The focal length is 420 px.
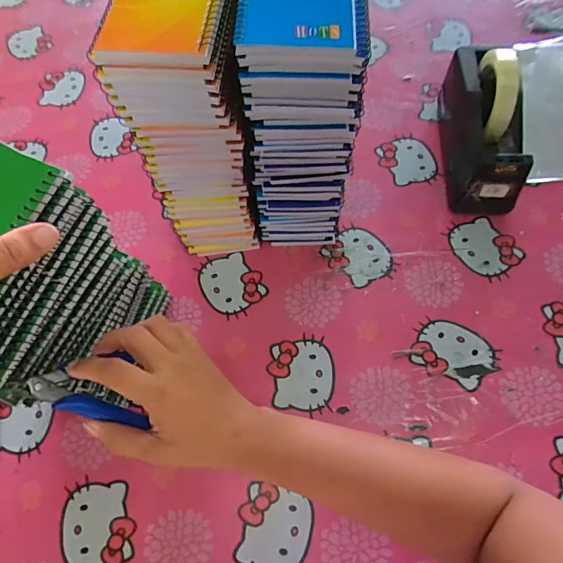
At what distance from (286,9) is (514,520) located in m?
0.396

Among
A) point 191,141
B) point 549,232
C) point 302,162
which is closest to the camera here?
point 191,141

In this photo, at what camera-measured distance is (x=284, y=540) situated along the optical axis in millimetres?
412

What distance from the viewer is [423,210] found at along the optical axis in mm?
551

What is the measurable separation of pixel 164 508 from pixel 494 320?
41.6 cm

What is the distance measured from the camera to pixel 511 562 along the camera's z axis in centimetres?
29.2

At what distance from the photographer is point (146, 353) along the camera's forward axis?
28.8 cm

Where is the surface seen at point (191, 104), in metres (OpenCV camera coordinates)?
(-0.070, -0.138, 0.325)

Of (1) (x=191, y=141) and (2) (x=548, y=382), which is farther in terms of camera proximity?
(2) (x=548, y=382)

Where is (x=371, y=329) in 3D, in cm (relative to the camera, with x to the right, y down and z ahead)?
(10.6, 5.7, 49.6)

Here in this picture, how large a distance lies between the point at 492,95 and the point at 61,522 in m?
0.669

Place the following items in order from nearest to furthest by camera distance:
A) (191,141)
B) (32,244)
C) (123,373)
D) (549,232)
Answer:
(32,244) → (123,373) → (191,141) → (549,232)

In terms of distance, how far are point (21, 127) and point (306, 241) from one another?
0.481m

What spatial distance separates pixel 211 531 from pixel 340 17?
1.525 feet

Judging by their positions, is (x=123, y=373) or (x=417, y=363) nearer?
(x=123, y=373)

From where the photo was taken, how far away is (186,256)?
539 mm

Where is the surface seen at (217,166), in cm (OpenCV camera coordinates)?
(-6.1, -11.0, 40.1)

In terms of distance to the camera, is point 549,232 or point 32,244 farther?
point 549,232

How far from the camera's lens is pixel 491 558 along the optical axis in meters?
0.300

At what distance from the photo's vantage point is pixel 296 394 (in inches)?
18.39

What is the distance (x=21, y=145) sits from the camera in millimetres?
632

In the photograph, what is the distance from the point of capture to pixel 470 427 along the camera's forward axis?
1.457 feet

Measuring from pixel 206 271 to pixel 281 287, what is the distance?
0.098m
